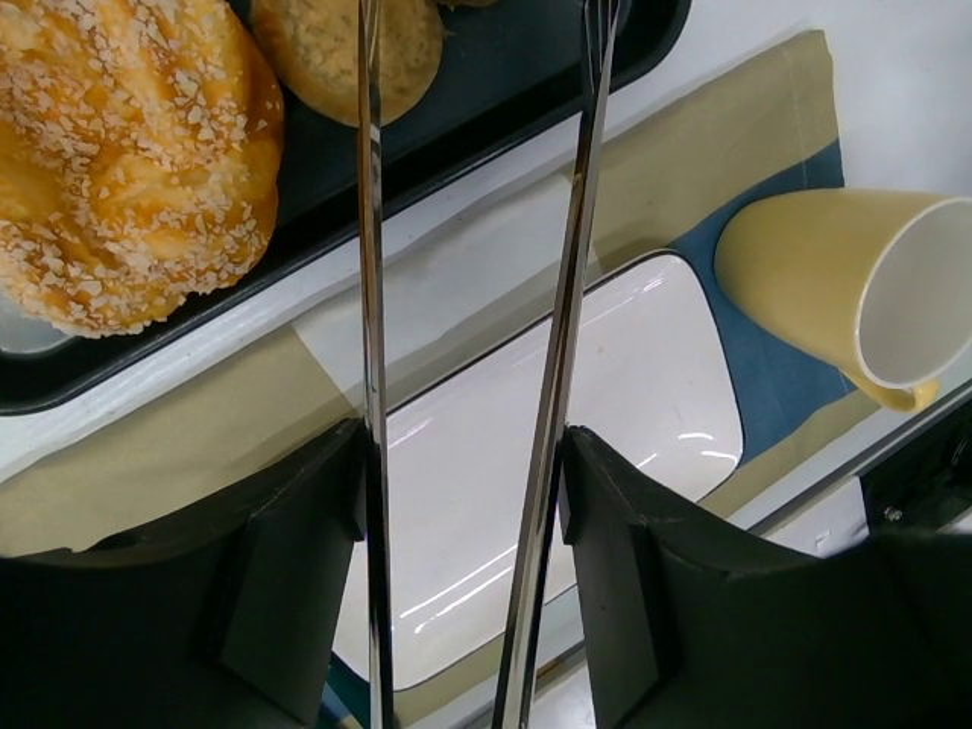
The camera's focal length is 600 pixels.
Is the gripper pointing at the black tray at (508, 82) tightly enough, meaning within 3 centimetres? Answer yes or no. Yes
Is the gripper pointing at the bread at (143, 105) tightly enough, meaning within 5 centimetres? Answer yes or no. No
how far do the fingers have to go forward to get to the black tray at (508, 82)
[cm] 17.7 centimetres more.
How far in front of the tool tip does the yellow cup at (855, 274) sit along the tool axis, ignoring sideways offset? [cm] Around 9.7 centimetres to go.
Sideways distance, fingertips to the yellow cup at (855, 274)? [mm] Roughly 151 millimetres right for the yellow cup at (855, 274).
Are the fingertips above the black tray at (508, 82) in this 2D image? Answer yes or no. No.
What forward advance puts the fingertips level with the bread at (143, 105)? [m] Looks like 0.070 metres.
